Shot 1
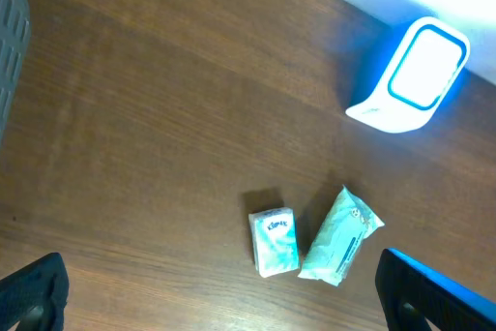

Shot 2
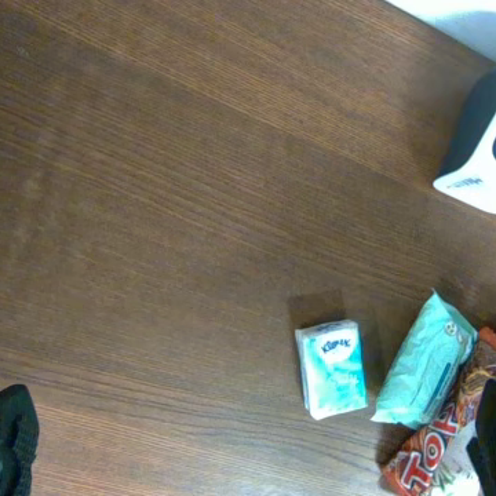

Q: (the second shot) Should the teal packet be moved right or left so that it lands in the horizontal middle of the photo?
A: left
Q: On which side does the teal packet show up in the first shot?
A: right
